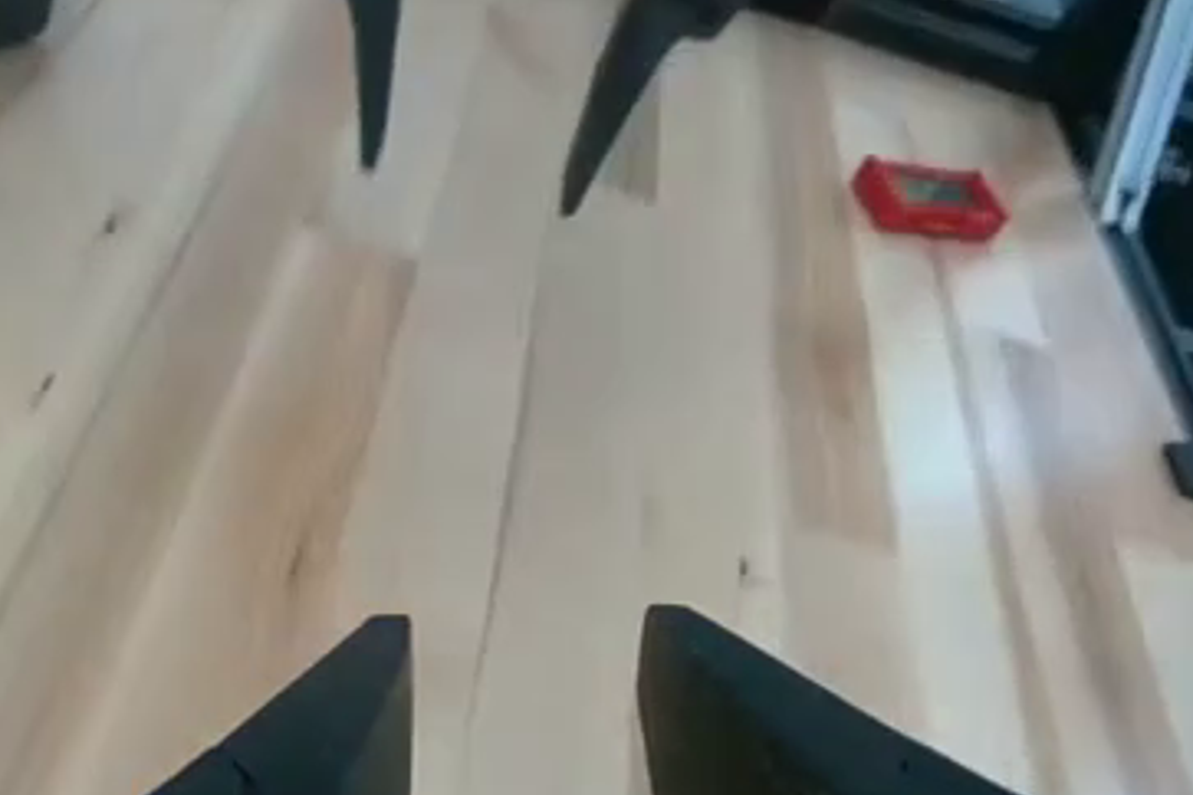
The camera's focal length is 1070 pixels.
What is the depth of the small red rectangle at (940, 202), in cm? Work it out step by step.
Physical size: about 7.0 cm
Endpoints: (854, 190), (1006, 212)
Size in the image = sqrt((1006 - 854)^2 + (212 - 190)^2) = 154 px
Distance = focal length * physical size / size in the image = 1070 * 7.0 / 154 = 48.6 cm
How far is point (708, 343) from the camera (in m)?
0.390
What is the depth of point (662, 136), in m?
0.472
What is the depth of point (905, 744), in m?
0.076
